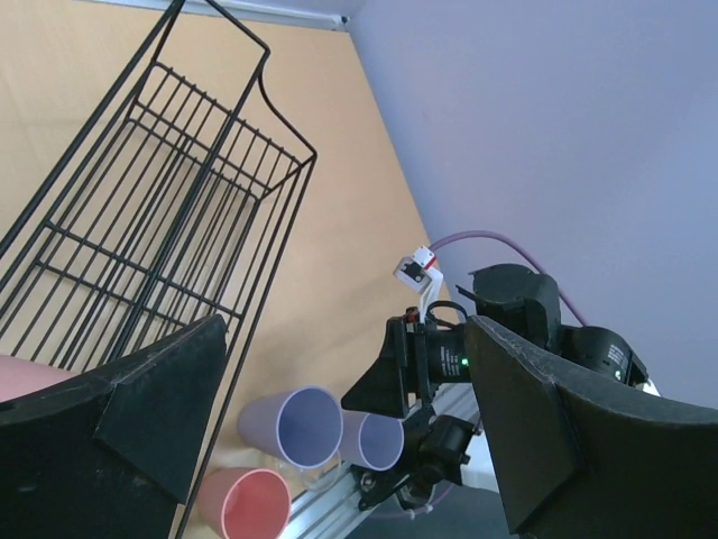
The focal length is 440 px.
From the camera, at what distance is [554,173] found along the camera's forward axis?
2.343 ft

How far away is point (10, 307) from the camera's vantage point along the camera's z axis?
0.438 meters

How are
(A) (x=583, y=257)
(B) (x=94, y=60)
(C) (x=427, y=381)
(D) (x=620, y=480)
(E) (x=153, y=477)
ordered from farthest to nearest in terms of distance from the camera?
(A) (x=583, y=257)
(B) (x=94, y=60)
(C) (x=427, y=381)
(E) (x=153, y=477)
(D) (x=620, y=480)

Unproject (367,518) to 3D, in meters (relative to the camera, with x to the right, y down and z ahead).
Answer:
(0.008, 0.362, 0.652)

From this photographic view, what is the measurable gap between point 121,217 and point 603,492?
572 mm

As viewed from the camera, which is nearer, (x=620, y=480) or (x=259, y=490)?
(x=620, y=480)

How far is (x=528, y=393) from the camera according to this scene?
97 mm

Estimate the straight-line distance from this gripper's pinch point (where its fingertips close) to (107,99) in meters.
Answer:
0.283

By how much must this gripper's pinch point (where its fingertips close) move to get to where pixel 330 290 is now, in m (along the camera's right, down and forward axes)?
(-0.045, 0.007, 0.557)

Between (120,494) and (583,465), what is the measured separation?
87 mm

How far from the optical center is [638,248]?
0.659 meters

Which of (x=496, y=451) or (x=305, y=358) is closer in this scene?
(x=496, y=451)

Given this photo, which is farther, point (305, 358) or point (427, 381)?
point (305, 358)

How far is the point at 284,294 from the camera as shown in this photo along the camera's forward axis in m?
0.650

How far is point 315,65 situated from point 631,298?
0.670m

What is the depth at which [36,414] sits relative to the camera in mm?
69

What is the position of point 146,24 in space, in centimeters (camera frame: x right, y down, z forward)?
(-30.1, -35.0, 60.5)

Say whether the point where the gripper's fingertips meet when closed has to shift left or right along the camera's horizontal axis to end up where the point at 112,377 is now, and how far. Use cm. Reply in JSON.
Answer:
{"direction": "left", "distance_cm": 4.6}

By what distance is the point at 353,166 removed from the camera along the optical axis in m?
0.804

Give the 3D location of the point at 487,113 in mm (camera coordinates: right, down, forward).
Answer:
(219, -283, 765)

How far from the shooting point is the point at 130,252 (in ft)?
1.713

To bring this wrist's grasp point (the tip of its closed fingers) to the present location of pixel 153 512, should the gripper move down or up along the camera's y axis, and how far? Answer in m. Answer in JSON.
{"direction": "down", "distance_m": 0.038}

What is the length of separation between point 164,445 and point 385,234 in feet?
2.386

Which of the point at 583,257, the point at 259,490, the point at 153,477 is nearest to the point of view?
the point at 153,477

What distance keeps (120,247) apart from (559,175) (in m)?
0.651

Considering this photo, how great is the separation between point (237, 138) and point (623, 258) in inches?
24.21

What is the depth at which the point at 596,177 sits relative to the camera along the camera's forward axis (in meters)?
0.673
